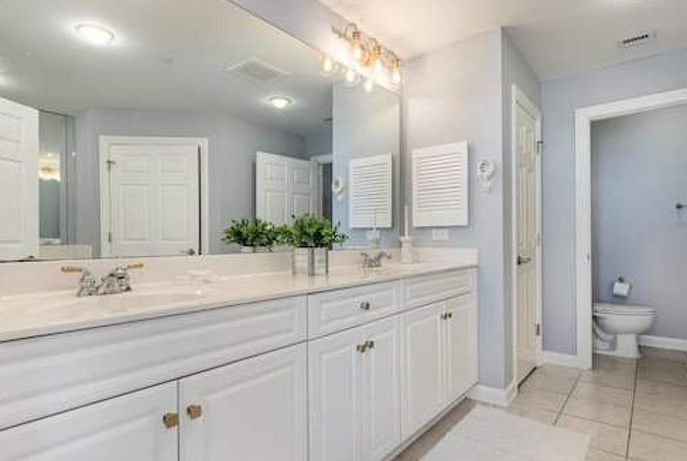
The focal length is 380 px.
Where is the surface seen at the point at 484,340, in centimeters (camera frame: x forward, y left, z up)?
(246, -92, -72)

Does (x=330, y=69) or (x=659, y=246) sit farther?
(x=659, y=246)

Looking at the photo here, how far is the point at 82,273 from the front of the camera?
1.26 meters

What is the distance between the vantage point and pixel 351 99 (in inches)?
95.7

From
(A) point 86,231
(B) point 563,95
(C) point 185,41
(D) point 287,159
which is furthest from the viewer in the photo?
(B) point 563,95

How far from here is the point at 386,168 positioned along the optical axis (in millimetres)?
2679

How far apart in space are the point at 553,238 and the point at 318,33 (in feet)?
8.09

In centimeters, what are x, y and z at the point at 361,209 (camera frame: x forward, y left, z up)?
(251, -12, 13)

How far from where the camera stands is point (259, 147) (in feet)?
6.22

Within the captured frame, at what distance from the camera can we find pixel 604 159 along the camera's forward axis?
12.3ft

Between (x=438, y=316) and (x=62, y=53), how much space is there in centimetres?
196

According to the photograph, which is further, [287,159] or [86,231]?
[287,159]

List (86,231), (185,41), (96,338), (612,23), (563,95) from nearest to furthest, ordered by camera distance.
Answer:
1. (96,338)
2. (86,231)
3. (185,41)
4. (612,23)
5. (563,95)

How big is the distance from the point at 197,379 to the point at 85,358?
28 centimetres

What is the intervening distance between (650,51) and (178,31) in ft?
10.5

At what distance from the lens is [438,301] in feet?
6.73

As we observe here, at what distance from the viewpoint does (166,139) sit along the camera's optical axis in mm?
1567

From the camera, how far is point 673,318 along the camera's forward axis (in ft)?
11.3

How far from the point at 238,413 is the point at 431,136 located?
7.31 feet

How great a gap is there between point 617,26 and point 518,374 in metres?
2.38

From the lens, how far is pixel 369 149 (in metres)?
2.59

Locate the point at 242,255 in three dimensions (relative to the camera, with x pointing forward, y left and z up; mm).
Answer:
(1785, 481, -119)

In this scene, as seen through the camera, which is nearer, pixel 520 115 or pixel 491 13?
pixel 491 13
